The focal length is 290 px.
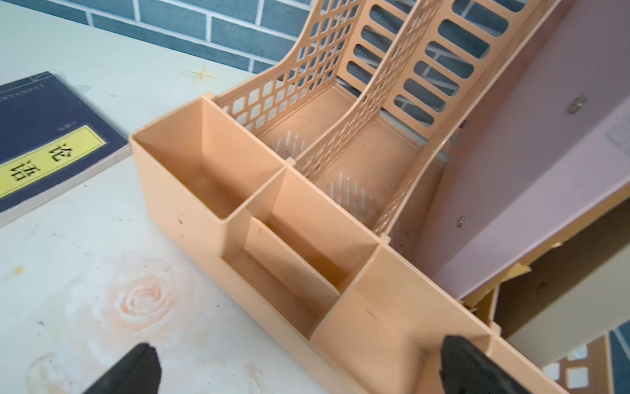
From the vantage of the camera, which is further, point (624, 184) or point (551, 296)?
point (551, 296)

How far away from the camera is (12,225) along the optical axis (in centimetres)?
20.8

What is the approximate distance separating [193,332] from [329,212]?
132 millimetres

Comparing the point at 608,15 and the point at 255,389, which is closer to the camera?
the point at 608,15

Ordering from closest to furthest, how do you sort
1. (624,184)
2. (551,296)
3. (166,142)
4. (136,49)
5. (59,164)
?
(624,184)
(551,296)
(166,142)
(59,164)
(136,49)

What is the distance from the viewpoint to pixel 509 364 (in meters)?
0.194

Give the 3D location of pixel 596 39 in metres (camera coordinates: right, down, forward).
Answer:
(0.142, -0.075, 0.159)

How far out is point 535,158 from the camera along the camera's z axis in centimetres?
15.7

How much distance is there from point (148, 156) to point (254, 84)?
0.397 feet

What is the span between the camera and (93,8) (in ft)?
1.153

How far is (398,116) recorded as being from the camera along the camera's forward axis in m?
0.425

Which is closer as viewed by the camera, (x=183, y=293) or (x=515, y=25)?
(x=183, y=293)

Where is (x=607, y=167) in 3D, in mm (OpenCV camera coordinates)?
(110, -11, 121)

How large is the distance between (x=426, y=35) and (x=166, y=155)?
317 millimetres

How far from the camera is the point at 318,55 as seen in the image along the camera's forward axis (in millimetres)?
341

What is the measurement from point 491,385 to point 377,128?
38.0cm

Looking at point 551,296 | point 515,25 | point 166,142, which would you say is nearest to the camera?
point 551,296

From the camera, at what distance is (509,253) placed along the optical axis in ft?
0.534

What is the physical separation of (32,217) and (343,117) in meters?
0.268

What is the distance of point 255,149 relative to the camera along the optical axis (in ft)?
0.698

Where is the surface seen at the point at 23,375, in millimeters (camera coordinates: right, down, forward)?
(-181, 103, 172)

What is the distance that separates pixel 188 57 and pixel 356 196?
0.281 m

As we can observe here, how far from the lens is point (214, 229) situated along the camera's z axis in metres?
0.176
